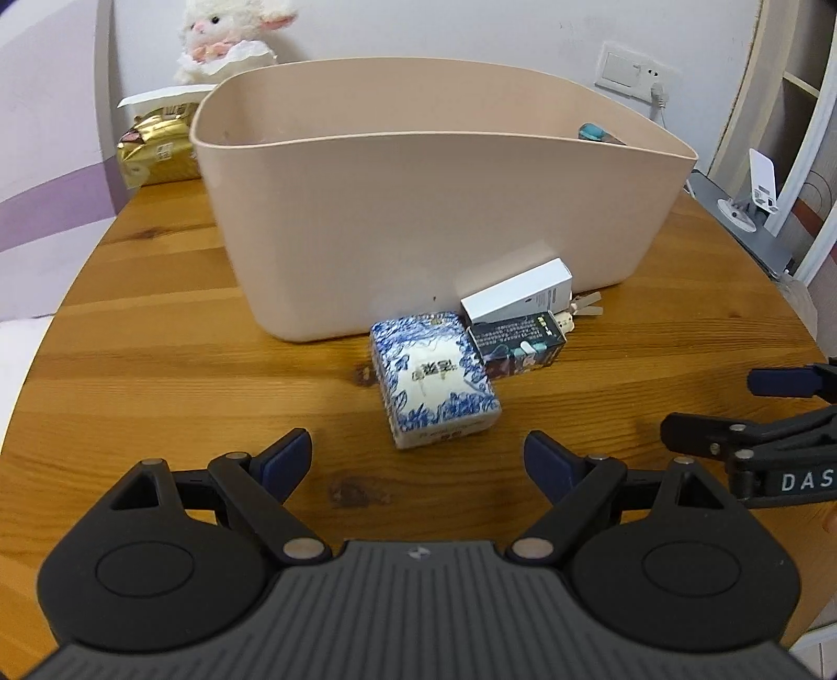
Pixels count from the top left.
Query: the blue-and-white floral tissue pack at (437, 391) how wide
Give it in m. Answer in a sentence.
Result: To grasp the blue-and-white floral tissue pack at (437, 391), the gripper must open about 0.049 meters.
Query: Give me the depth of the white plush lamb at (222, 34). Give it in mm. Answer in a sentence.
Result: The z-distance from the camera to the white plush lamb at (222, 34) is 310 millimeters.
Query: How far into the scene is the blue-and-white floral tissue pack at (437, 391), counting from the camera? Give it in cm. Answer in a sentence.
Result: Measured from the camera, the blue-and-white floral tissue pack at (437, 391) is 17.2 centimeters away.
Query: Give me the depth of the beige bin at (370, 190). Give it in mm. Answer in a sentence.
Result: Seen from the camera, the beige bin at (370, 190) lies at a depth of 137 millimeters.
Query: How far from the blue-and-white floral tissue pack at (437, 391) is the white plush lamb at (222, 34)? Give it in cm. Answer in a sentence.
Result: The distance separating the white plush lamb at (222, 34) and the blue-and-white floral tissue pack at (437, 391) is roughly 47.5 centimeters.
